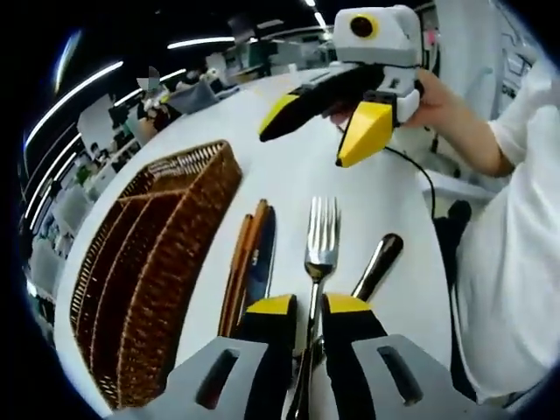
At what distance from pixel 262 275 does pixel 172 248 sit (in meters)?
0.083

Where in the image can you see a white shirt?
[511, 254]

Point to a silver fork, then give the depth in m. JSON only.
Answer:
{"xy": [320, 239], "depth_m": 0.150}

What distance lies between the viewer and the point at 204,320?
120mm

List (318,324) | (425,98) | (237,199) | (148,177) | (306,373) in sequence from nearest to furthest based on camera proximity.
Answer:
(306,373), (318,324), (425,98), (237,199), (148,177)

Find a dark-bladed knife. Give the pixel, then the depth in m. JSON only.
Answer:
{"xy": [262, 262], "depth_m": 0.147}

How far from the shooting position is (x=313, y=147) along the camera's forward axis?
25.5cm

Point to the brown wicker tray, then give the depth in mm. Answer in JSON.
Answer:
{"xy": [157, 254], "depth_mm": 116}

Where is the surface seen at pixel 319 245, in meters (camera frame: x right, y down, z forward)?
(0.016, 0.024, 0.146)

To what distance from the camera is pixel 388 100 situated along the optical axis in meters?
0.088

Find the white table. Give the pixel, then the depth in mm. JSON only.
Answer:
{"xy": [297, 166], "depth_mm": 229}

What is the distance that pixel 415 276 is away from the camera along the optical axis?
11.5cm

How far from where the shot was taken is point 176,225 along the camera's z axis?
138 millimetres

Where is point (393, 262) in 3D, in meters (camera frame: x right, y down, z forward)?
(0.072, 0.037, 0.127)

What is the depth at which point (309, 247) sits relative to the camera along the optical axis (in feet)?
0.480

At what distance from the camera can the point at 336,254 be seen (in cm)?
14.1

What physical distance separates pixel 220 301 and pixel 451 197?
0.417 metres

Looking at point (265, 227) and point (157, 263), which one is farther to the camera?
point (265, 227)

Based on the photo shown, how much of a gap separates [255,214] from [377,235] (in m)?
0.115

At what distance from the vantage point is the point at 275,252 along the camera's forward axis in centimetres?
15.4

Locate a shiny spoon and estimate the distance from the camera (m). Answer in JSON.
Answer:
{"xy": [379, 262], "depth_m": 0.125}

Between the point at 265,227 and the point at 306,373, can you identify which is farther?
the point at 265,227

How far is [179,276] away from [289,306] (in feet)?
0.363
